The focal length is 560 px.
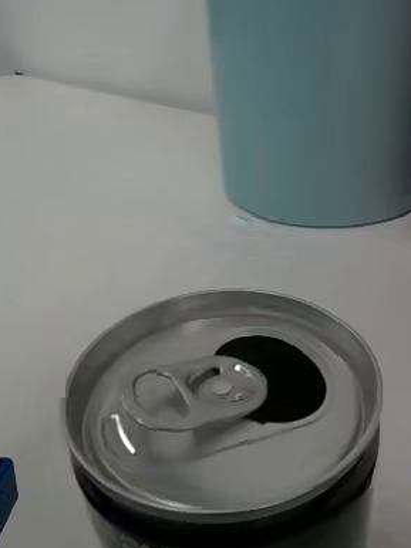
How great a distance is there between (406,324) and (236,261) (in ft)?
0.35

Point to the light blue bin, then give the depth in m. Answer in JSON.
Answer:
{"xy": [329, 30], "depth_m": 0.293}

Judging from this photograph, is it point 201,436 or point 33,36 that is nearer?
point 201,436

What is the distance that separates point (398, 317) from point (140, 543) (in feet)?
0.72

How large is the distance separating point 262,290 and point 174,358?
0.665ft

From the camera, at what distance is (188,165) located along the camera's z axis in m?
0.47

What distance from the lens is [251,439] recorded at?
85 mm

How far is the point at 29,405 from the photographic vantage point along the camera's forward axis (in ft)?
0.79

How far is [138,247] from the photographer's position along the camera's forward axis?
35.4 centimetres

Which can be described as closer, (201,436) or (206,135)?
(201,436)

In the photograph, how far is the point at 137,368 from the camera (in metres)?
0.10

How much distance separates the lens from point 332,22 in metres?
0.29

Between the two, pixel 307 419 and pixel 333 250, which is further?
pixel 333 250

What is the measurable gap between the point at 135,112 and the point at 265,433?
570 mm

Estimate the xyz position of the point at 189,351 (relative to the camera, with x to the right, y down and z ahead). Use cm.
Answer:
(-0.3, 1.4, 10.4)

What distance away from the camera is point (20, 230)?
39.2 cm

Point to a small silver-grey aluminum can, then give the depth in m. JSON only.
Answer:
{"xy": [226, 520], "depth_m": 0.074}

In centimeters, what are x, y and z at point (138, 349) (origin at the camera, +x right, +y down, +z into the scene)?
(-1.3, 1.4, 10.5)

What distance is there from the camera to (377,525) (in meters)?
0.18
